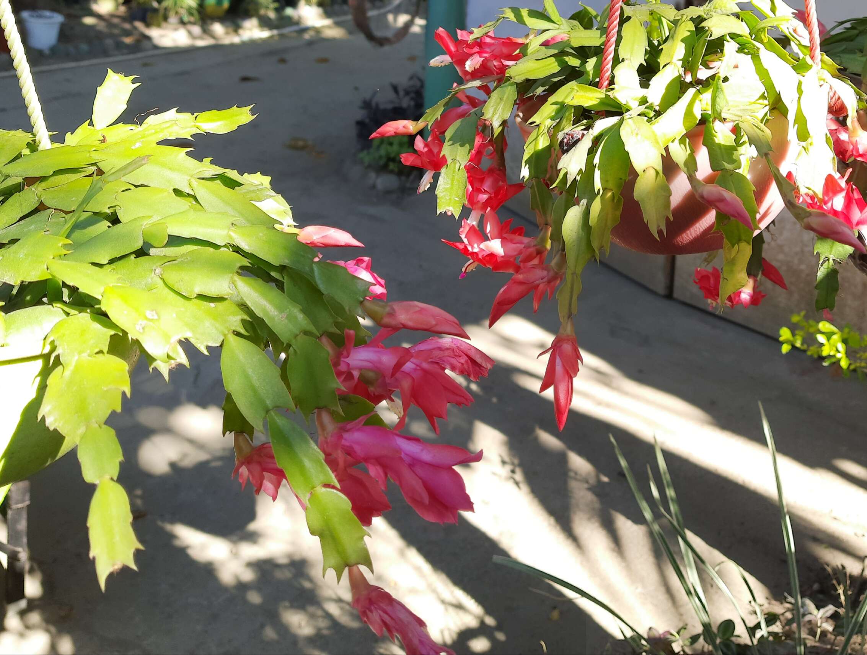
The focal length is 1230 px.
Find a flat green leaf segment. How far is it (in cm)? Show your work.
Location: (111, 530)
Edges: (104, 588), (108, 479)
Size in the image = sqrt((108 - 104)**2 + (588 - 479)**2) = 109 px
Actual size ~ 4.6 cm
Depth = focal length * actual size / size in the image = 1230 * 4.6 / 109 = 51.9 cm
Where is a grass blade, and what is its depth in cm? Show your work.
Location: (679, 522)
Edges: (654, 437), (705, 605)
Size in the image = sqrt((705 - 654)**2 + (605 - 437)**2) = 176 px
Actual size ~ 17.2 cm
Depth = focal length * actual size / size in the image = 1230 * 17.2 / 176 = 120.2 cm
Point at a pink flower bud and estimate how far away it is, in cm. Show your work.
Location: (327, 237)
Edges: (298, 233), (363, 244)
Size in the image = sqrt((363 - 298)**2 + (244 - 233)**2) = 66 px
Actual size ~ 3.7 cm
Depth = focal length * actual size / size in the image = 1230 * 3.7 / 66 = 69.0 cm
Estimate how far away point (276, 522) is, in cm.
169.5
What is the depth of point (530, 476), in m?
1.800
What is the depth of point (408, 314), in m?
0.613
